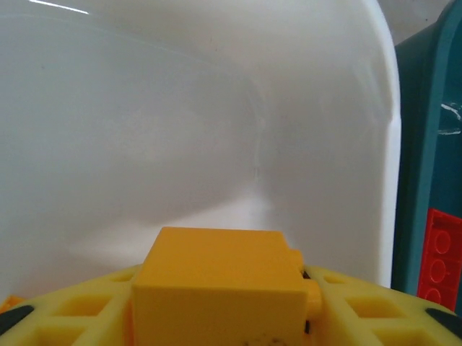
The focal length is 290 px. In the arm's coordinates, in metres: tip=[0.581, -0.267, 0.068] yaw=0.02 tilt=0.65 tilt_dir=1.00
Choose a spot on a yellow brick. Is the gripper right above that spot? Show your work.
Yellow brick: pixel (216, 287)
Going straight down, the gripper lands at: (228, 278)
Gap right in the picture: about -0.016 m
Gap up in the picture: about 0.008 m, after correcting for the viewing angle (in raw pixels, the point is below the landing spot)
Picture right, in the arm's axes = (cos(yaw), sin(yaw)) = (cos(0.02), sin(0.02)) = (1.000, 0.020)
Picture up, in the arm's axes = (-sin(yaw), cos(yaw)) = (-0.020, 1.000)
Move = gap right * picture right + gap up * picture up = -0.016 * (1.000, 0.020) + 0.008 * (-0.020, 1.000) = (-0.016, 0.008) m
New position = tip + move = (0.581, -0.267) + (-0.016, 0.008) = (0.565, -0.259) m
Distance to move = sqrt((-0.016)^2 + 0.008^2) = 0.018 m
Lined up (within 0.02 m)? 0.018 < 0.02, so yes
